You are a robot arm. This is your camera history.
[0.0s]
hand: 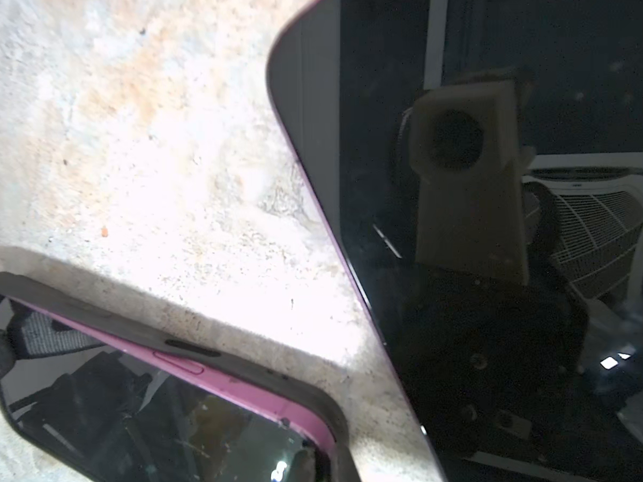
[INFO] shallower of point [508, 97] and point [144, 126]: Point [508, 97]
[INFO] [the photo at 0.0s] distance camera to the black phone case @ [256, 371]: 106 mm
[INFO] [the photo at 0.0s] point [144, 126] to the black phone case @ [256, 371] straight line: 76 mm
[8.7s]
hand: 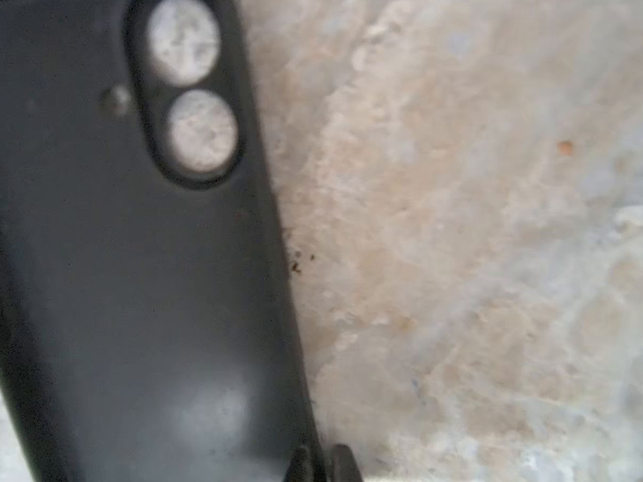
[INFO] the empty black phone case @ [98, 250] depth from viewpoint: 89 mm
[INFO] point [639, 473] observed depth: 90 mm
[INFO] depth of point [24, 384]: 95 mm
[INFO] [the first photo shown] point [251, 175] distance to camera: 99 mm
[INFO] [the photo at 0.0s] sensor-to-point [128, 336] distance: 112 mm
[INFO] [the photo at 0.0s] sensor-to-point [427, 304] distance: 80 mm
